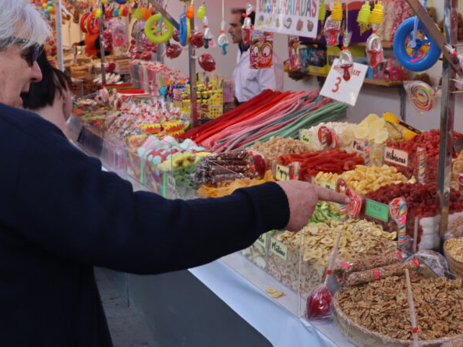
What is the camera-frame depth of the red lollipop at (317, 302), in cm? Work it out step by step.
Edge pixels: (320, 284), (320, 319)
Actual size across the line of sight ~ 11.3 cm
Apparent size = 319 - 284 = 35 px
Focal length ~ 580 px
Distance = focal length * actual size / apparent size = 580 * 11.3 / 35 = 187.3 cm
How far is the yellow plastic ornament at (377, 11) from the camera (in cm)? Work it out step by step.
Edge pixels: (379, 0), (375, 24)
Actual size across the line of sight ~ 9.8 cm
Apparent size = sqrt((379 - 375)**2 + (24 - 0)**2) = 24 px
Distance = focal length * actual size / apparent size = 580 * 9.8 / 24 = 236.8 cm
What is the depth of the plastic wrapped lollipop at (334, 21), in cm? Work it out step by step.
Edge pixels: (334, 2), (333, 46)
Actual size across the line of sight ~ 20.7 cm
Apparent size = sqrt((334 - 333)**2 + (46 - 2)**2) = 44 px
Distance = focal length * actual size / apparent size = 580 * 20.7 / 44 = 272.9 cm
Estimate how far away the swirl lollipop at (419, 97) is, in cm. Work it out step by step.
Edge pixels: (407, 94), (436, 94)
Actual size across the line of sight ~ 11.8 cm
Apparent size = 436 - 407 = 29 px
Distance = focal length * actual size / apparent size = 580 * 11.8 / 29 = 236.0 cm
